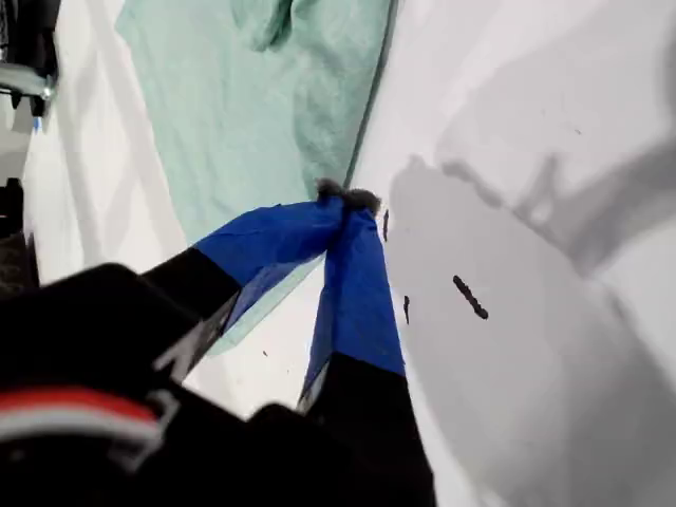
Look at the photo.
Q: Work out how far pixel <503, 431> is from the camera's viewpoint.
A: Roughly 0.180 metres from the viewpoint.
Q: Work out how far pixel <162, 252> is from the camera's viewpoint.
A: Roughly 0.371 metres from the viewpoint.
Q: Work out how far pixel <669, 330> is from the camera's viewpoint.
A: Roughly 0.141 metres from the viewpoint.
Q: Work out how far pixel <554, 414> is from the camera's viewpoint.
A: Roughly 0.166 metres from the viewpoint.
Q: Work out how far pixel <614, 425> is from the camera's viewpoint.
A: Roughly 0.153 metres from the viewpoint.
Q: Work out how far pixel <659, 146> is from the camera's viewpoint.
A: Roughly 0.140 metres from the viewpoint.
